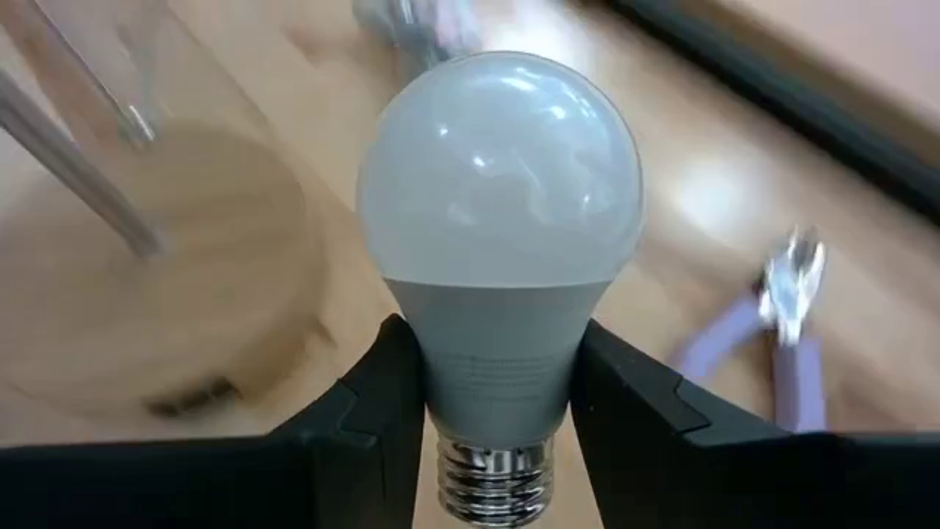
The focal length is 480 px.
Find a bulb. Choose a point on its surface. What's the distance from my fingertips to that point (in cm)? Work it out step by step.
Where the fingertips would meet: pixel (514, 342), depth ≈ 10.9 cm
Bulb: pixel (501, 197), depth ≈ 8.0 cm
Forward = object depth - fingertip depth = 8.0 - 10.9 = -2.9 cm
Right of the fingertips ≈ -0.5 cm
Down from the fingertips ≈ -2.9 cm
Straight-line distance = √(forward² + right² + down²) = √((-2.9)² + (-0.5)² + (-2.9)²) = 4.1 cm
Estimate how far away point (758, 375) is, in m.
0.22
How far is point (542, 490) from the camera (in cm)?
10.1
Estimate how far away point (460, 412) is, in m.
0.09
